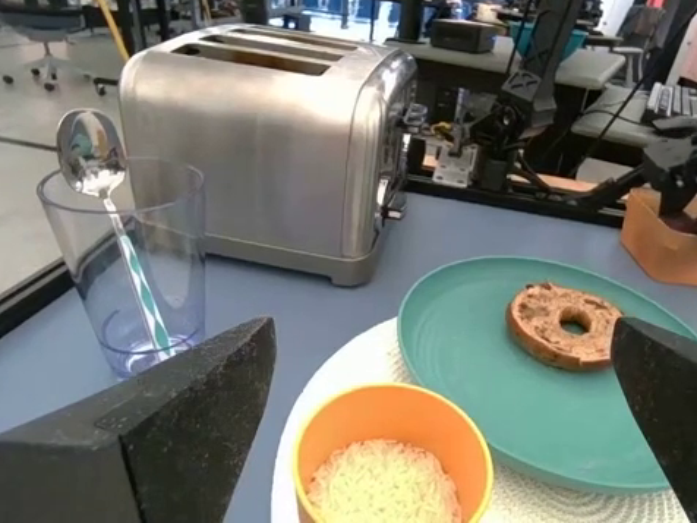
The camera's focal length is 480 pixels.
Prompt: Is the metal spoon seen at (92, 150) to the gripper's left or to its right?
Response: left

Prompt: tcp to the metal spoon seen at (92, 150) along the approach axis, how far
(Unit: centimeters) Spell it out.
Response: eighteen centimetres

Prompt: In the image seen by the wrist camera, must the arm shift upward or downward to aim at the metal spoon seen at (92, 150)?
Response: up

